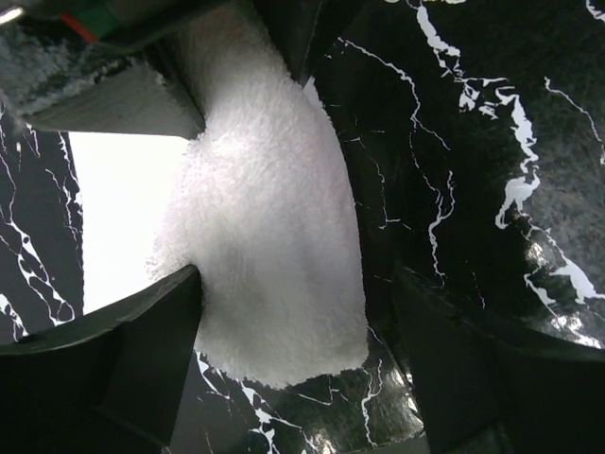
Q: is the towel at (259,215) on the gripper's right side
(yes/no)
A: No
